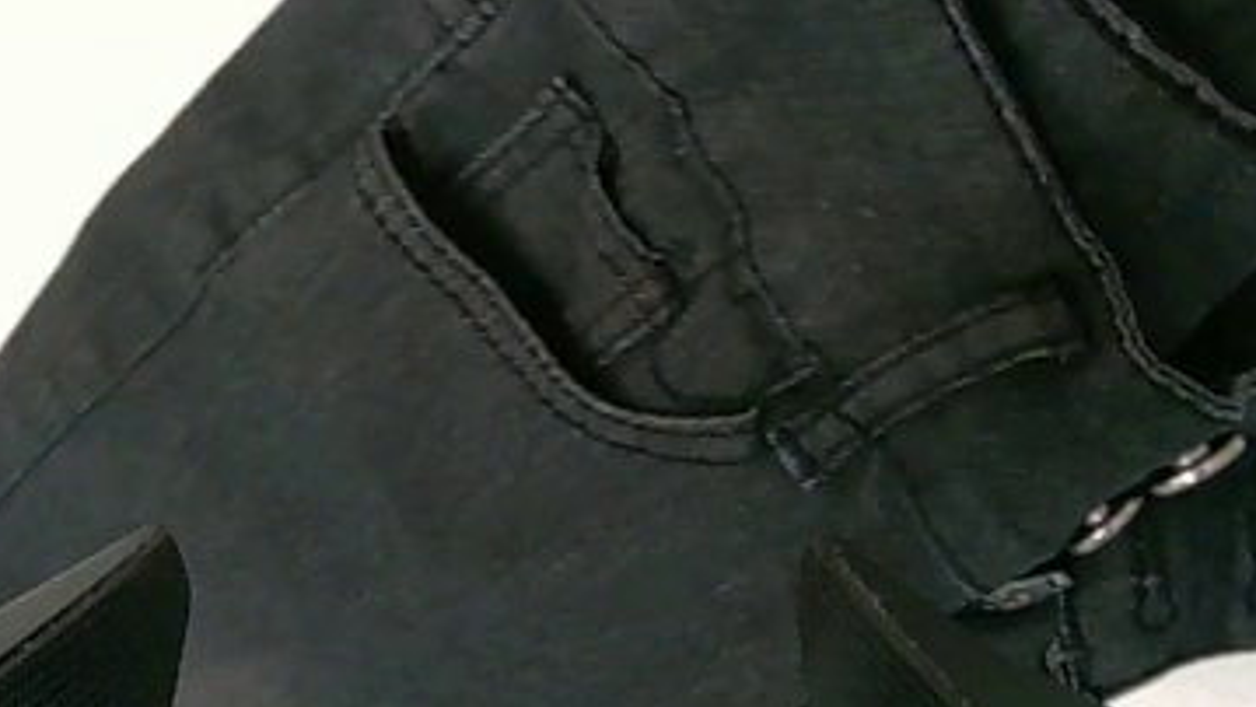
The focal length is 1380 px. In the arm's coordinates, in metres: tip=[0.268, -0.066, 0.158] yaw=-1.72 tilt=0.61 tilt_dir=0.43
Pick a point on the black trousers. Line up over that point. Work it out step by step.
Black trousers: at (795, 141)
Spot straight below the gripper: (724, 285)
Gap right in the image: about 0.010 m
Gap up in the image: about 0.026 m
Image right, in the arm's axes = (cos(yaw), sin(yaw)) = (cos(-1.72), sin(-1.72)) = (-0.149, -0.989)
Image up, in the arm's axes = (-sin(yaw), cos(yaw)) = (0.989, -0.149)
Move = gap right * image right + gap up * image up = 0.010 * (-0.149, -0.989) + 0.026 * (0.989, -0.149) = (0.024, -0.014) m
New position = tip + move = (0.268, -0.066) + (0.024, -0.014) = (0.292, -0.080) m
Distance to move = sqrt(0.024^2 + (-0.014)^2) = 0.028 m
Lined up before the move (within 0.02 m)? 0.028 >= 0.02, so no
